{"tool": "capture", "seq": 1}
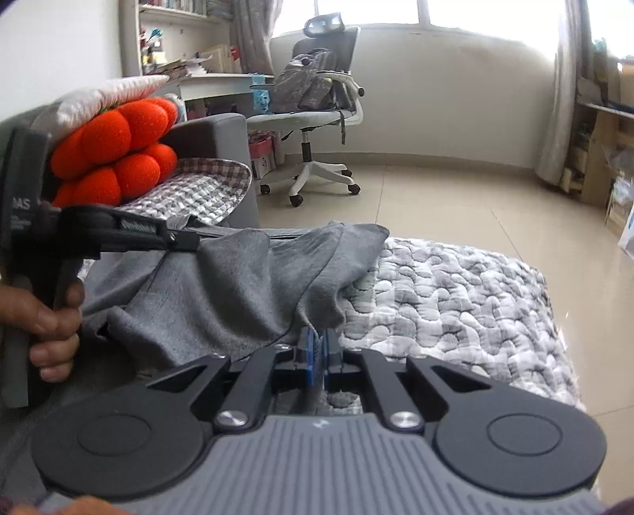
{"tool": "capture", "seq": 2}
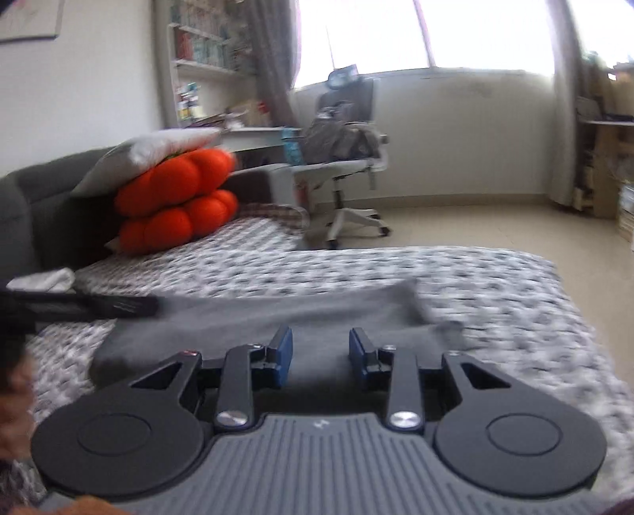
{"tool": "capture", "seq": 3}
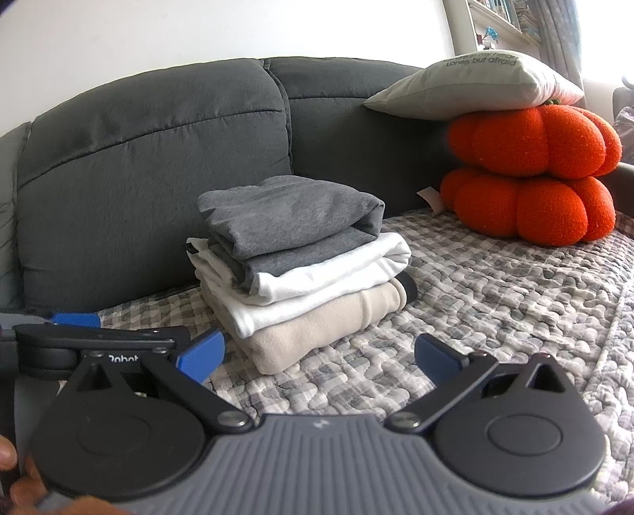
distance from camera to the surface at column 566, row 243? 1 foot, roughly.
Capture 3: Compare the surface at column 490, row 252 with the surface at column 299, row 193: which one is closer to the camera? That would be the surface at column 299, row 193.
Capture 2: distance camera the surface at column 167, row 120 It's roughly 4 feet from the lens.
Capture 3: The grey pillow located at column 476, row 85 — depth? Somewhere near 1 foot.
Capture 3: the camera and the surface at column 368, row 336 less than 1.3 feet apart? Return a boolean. True
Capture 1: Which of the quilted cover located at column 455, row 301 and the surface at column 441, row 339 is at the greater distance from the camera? The quilted cover located at column 455, row 301, by depth.
